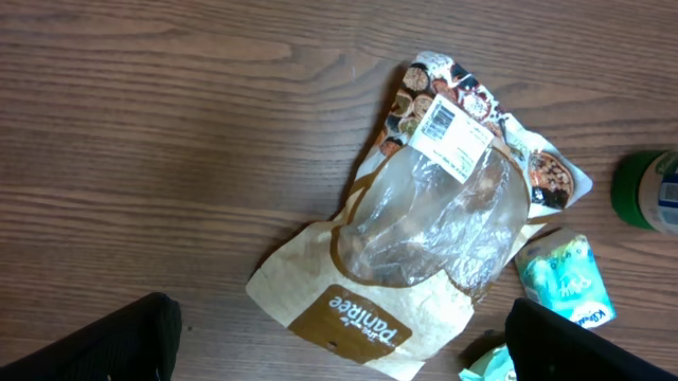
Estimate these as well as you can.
- forward distance from fingertips along the approach axis to the brown Panitee bread bag at (424, 222): 11.9 cm
- the brown Panitee bread bag at (424, 222) horizontal side vs hand: Right
